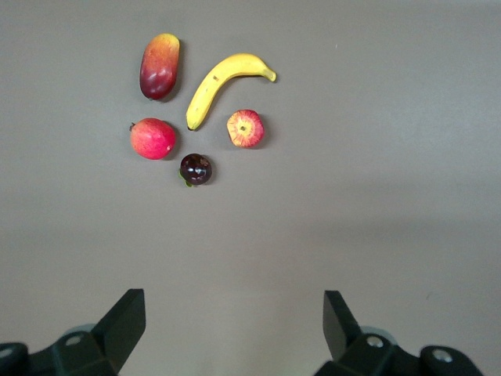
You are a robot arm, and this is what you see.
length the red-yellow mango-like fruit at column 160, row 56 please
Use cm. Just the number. 11.5
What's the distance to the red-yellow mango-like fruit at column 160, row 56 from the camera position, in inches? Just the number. 21.2
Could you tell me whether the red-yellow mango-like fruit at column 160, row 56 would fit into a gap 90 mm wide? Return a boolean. True
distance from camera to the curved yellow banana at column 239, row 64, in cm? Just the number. 54.9
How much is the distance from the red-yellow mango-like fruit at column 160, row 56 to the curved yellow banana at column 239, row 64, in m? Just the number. 0.140
